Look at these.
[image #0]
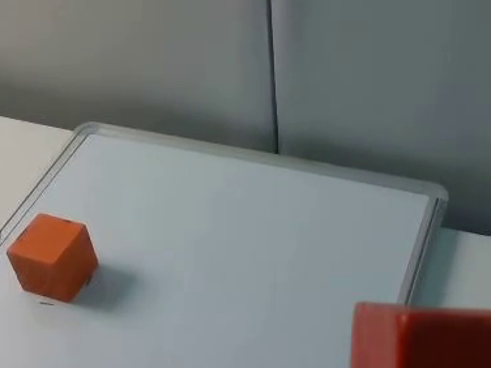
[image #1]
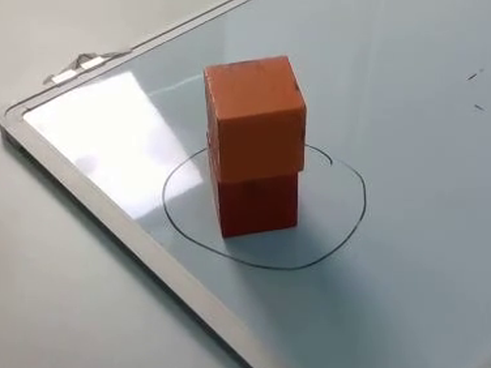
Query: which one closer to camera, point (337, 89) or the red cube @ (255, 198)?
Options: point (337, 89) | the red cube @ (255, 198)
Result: the red cube @ (255, 198)
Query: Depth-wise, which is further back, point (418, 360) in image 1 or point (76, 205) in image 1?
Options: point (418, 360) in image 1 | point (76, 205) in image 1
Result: point (76, 205) in image 1
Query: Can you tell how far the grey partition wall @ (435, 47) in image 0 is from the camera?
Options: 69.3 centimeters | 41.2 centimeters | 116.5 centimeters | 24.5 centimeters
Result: 69.3 centimeters
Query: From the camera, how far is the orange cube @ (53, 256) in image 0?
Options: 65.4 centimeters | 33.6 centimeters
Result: 65.4 centimeters
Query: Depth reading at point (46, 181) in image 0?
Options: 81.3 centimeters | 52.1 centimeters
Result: 81.3 centimeters
